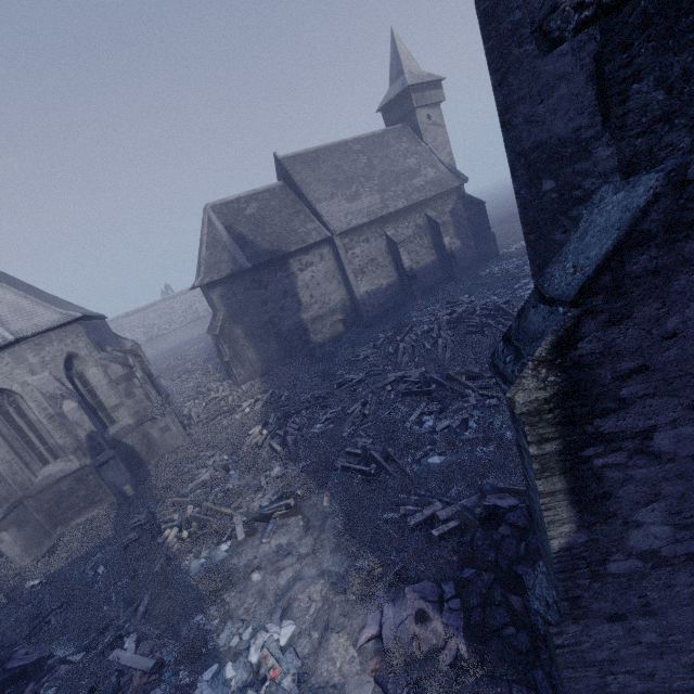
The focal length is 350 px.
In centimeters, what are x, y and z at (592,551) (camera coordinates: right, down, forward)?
(225, 187, 318)

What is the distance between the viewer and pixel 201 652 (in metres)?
7.10

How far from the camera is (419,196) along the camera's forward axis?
2633 cm

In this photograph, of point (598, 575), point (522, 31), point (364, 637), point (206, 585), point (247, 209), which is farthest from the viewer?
point (247, 209)

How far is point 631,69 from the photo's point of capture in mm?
2160

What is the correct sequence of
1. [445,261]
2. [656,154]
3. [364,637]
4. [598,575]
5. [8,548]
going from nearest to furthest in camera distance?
[656,154] < [598,575] < [364,637] < [8,548] < [445,261]

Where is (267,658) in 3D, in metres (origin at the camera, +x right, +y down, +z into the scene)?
(-1.48, 5.80, 6.46)

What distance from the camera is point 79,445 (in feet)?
44.7

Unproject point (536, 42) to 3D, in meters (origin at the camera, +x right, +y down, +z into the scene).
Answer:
(1.04, -1.67, 1.91)

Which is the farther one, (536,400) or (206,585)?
(206,585)

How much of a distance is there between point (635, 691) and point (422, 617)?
2.84 metres

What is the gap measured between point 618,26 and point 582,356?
2071 millimetres

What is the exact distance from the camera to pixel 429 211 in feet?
89.0

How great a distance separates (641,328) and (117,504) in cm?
1742

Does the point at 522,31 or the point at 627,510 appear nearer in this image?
the point at 627,510

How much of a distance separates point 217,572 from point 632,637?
27.6 feet

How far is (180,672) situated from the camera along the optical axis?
688cm

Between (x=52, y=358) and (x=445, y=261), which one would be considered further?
(x=445, y=261)

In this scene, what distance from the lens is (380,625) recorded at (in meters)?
6.23

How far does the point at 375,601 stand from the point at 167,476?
37.2 ft

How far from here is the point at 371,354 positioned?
19391mm

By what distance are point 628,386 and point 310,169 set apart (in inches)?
1046

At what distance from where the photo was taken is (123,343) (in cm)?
2416
